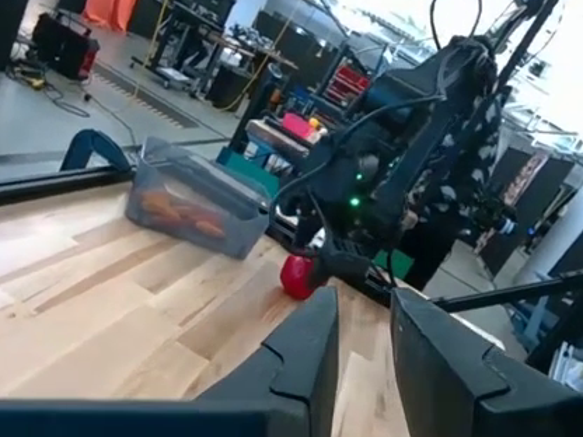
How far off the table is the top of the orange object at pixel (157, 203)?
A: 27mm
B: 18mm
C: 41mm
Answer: C
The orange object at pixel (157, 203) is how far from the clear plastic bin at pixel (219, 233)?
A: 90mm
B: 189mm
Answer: A
